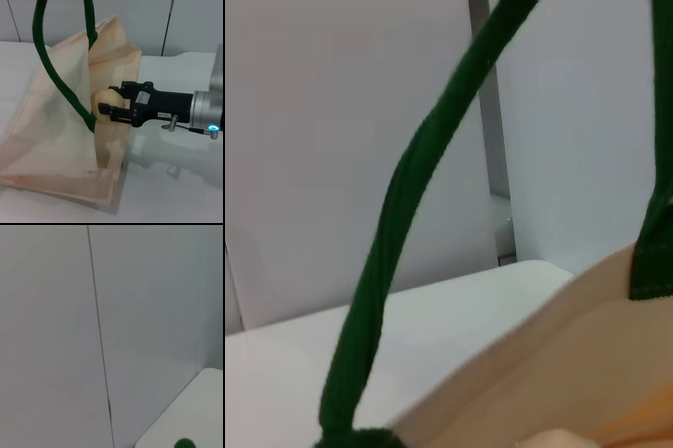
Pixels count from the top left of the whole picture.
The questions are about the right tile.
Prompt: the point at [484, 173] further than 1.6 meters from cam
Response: nope

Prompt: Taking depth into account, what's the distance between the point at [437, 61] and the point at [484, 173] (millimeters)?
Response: Approximately 187 millimeters.

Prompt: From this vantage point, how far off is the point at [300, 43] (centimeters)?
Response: It's roughly 73.7 centimeters from the lens.

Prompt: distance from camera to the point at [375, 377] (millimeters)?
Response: 591 millimeters or so.

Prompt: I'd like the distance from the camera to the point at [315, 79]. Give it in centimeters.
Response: It's 75.3 centimeters away.

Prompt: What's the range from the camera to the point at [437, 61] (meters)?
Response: It's about 0.817 meters away.

